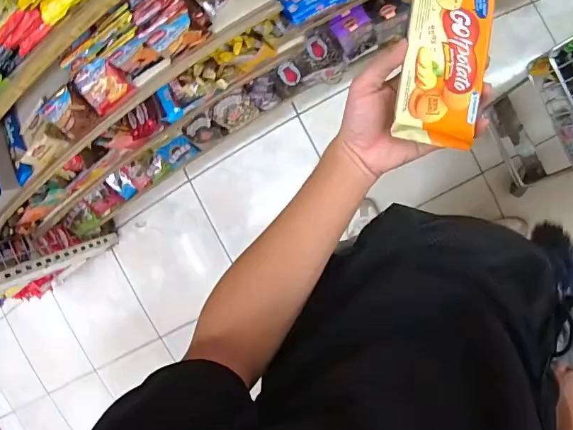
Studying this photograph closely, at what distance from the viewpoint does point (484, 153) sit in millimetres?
1111

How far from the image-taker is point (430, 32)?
1.041ft

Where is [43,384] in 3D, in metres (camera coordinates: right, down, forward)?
(-1.185, 0.766, 1.721)

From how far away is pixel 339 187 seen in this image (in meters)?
0.379

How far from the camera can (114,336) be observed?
57.33 inches

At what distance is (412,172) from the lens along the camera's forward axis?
1.145 m

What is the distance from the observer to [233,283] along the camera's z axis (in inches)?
14.25

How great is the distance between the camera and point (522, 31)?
1.032 meters

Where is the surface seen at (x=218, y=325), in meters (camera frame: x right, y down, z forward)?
(-0.058, 0.089, 0.350)

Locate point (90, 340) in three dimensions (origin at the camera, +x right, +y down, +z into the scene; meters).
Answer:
(-0.744, 0.448, 1.463)

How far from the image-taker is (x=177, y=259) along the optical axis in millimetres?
1371

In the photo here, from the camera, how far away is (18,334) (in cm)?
165.0
